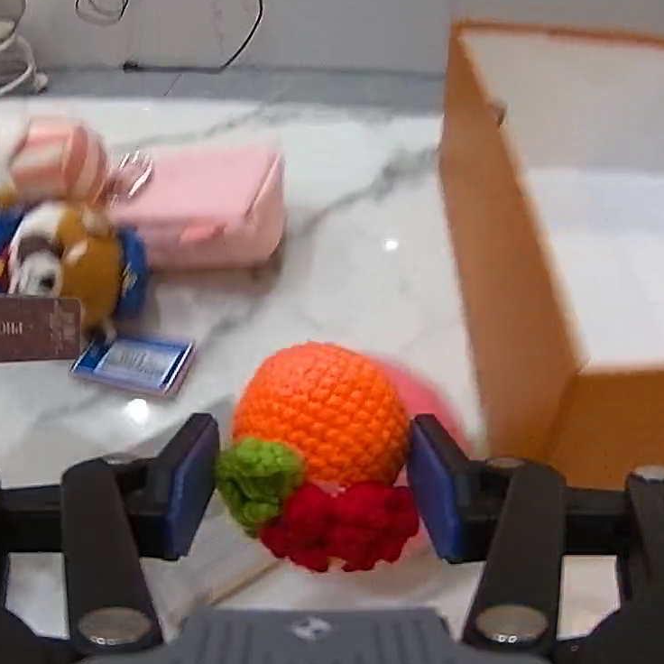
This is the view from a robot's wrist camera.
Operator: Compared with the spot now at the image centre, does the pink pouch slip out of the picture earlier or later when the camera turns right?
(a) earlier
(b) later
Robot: (a) earlier
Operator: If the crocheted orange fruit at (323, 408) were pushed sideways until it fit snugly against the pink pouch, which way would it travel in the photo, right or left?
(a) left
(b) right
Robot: (a) left
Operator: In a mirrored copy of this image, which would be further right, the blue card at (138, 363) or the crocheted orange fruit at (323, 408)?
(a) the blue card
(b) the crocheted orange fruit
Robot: (a) the blue card
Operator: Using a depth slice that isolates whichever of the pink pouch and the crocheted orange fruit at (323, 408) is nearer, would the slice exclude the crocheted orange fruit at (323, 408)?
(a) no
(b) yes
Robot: (a) no
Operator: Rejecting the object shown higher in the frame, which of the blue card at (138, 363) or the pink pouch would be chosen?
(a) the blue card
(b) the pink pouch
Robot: (a) the blue card
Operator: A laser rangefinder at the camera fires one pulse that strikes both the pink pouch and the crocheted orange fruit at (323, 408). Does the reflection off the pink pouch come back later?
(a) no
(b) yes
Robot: (b) yes
